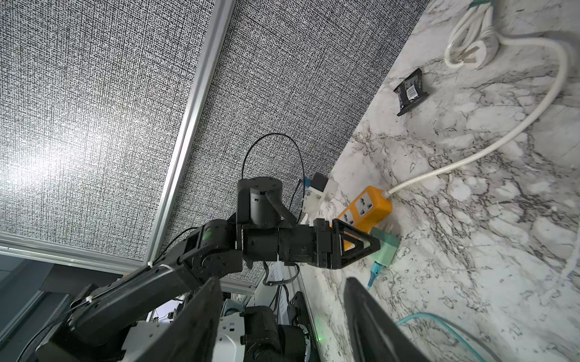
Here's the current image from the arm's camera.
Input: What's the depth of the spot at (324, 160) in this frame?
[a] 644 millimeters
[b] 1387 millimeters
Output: a
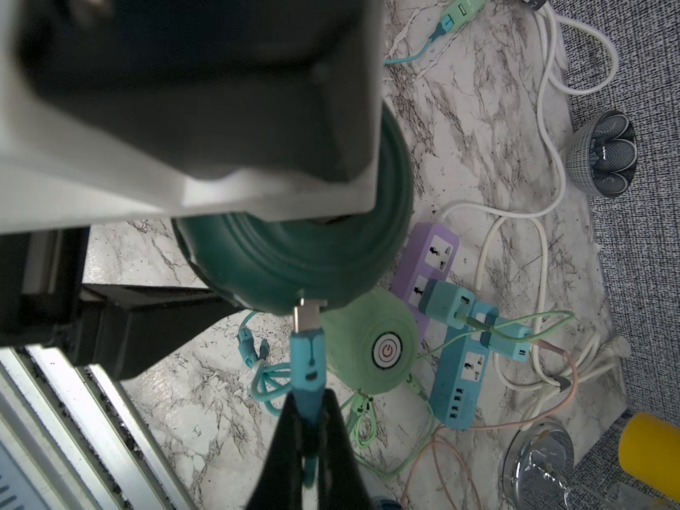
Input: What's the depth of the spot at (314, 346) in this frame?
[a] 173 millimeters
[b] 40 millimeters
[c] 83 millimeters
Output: c
